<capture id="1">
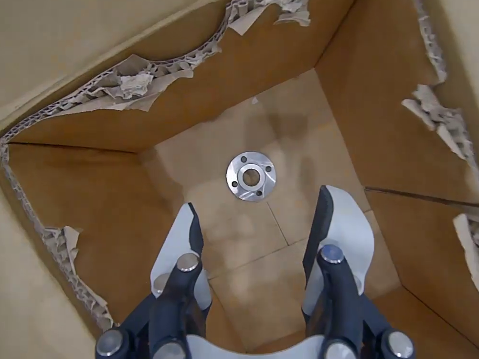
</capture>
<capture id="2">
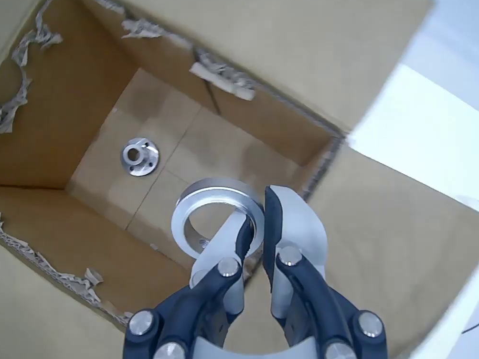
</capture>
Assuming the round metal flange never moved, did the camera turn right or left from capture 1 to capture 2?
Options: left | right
right
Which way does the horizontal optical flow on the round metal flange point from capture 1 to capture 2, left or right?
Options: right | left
left
